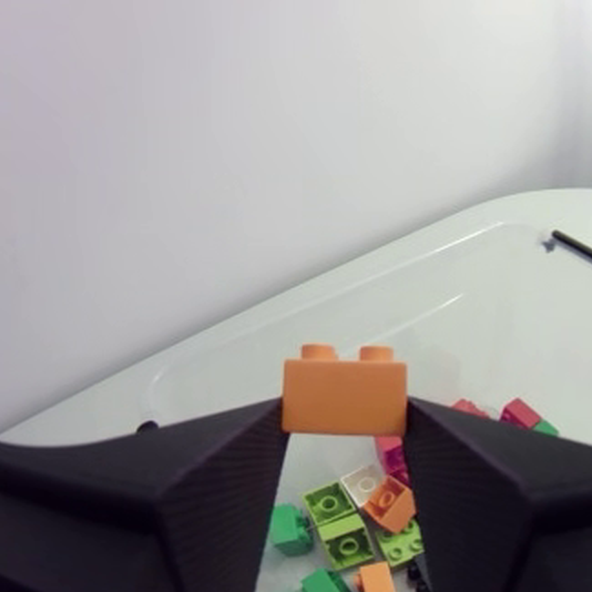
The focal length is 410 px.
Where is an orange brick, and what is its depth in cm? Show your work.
Location: (347, 399)
Edge pixels: (283, 388), (405, 391)
Span in the image = sqrt((405 - 283)^2 + (391 - 388)^2) = 122 px
Actual span ≈ 2.9 cm
Depth = focal length * actual span / span in the image = 410 * 2.9 / 122 = 9.7 cm
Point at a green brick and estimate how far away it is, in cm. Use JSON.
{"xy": [343, 534], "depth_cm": 25.2}
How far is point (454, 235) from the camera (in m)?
0.624
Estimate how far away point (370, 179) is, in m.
0.574
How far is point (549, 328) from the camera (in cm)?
27.5
